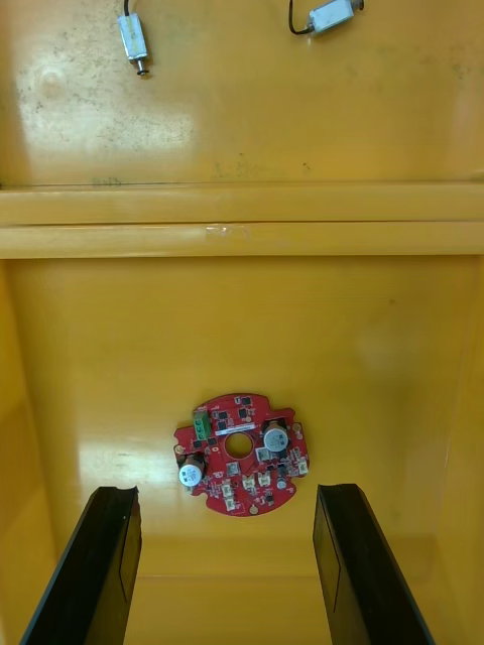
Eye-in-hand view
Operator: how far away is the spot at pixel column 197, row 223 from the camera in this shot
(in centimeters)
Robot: 18.2 cm
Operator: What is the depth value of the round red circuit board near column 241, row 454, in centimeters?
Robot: 28.1 cm
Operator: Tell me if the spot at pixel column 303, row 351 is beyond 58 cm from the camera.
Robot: no
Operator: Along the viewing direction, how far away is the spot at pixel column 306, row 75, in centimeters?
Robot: 22.0 cm
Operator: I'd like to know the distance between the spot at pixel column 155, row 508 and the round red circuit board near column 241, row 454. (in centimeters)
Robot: 8.6 cm
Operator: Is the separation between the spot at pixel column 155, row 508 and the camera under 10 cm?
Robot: no
